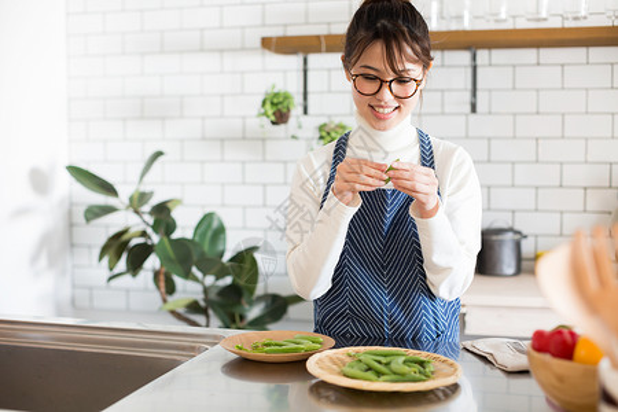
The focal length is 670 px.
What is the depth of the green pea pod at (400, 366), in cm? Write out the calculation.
Endpoints: (389, 368), (410, 368)
Actual span ≈ 3.8 cm
Span in pixels = 410 - 389 = 21 px
Distance from the camera = focal length × actual span / span in pixels = 670 × 3.8 / 21 = 121.2 cm
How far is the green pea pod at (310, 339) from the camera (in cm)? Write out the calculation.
Endpoints: (295, 336), (323, 340)
Actual span ≈ 6.3 cm
Span in pixels = √((323 - 295)² + (340 - 336)²) = 28 px
Distance from the camera = focal length × actual span / span in pixels = 670 × 6.3 / 28 = 150.8 cm
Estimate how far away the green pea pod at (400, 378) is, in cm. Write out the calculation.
Endpoints: (379, 378), (428, 377)
Actual span ≈ 8.9 cm
Span in pixels = √((428 - 379)² + (378 - 377)²) = 49 px
Distance from the camera = focal length × actual span / span in pixels = 670 × 8.9 / 49 = 121.7 cm
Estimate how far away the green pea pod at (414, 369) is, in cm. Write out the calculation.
Endpoints: (401, 366), (429, 367)
Actual span ≈ 5.3 cm
Span in pixels = √((429 - 401)² + (367 - 366)²) = 28 px
Distance from the camera = focal length × actual span / span in pixels = 670 × 5.3 / 28 = 126.8 cm
